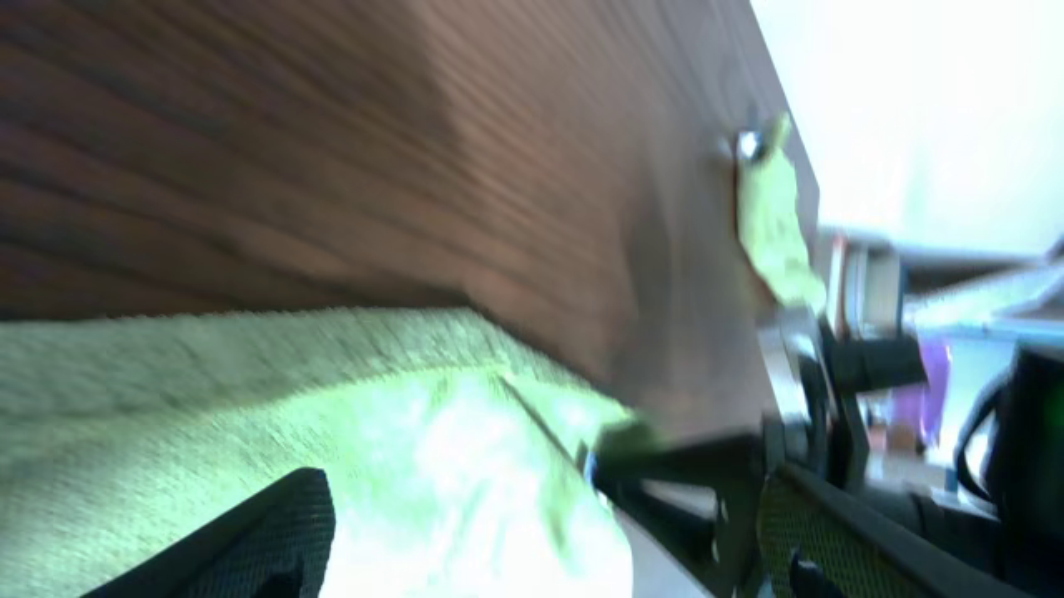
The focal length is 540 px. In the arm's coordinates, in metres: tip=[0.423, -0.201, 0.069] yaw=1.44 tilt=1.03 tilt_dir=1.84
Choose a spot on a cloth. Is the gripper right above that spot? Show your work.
Cloth: pixel (168, 409)
Where the gripper would land: (278, 411)
Offset right in the picture ≈ -0.025 m
Offset up in the picture ≈ 0.007 m
Picture right, in the arm's axes = (cos(yaw), sin(yaw)) = (cos(1.44), sin(1.44)) = (0.130, 0.991)
Picture up, in the arm's axes = (-sin(yaw), cos(yaw)) = (-0.991, 0.130)
Move = offset right × picture right + offset up × picture up = -0.025 × (0.130, 0.991) + 0.007 × (-0.991, 0.130) = (-0.010, -0.024) m
New position = tip + move = (0.423, -0.201) + (-0.010, -0.024) = (0.413, -0.225) m
Distance to move = √((-0.010)² + (-0.024)²) = 0.026 m
Lined up (within 0.02 m)? 0.026 ≥ 0.02, so no
